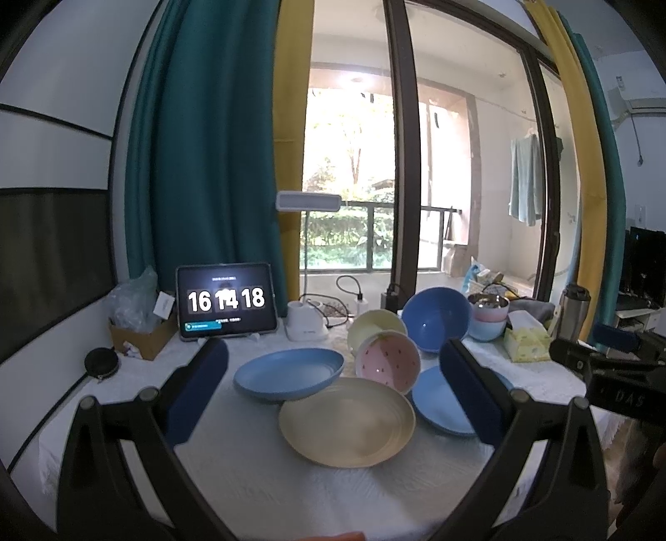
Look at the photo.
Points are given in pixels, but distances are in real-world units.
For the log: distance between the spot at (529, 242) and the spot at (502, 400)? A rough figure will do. Approx. 284 cm
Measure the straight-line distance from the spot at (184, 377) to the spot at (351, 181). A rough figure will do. Approx. 228 cm
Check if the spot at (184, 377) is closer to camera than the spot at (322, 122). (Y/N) Y
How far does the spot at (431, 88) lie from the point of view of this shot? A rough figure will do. Approx. 197 cm
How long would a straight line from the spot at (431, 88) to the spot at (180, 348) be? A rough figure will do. Approx. 284 cm
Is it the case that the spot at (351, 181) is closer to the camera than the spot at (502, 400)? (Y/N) N
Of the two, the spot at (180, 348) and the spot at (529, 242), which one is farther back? The spot at (529, 242)
